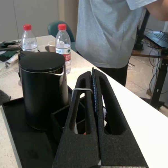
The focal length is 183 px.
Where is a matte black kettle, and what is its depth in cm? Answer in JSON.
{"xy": [43, 88], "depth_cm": 45.1}
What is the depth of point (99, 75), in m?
0.119
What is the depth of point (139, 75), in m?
2.363
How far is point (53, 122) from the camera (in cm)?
46.5
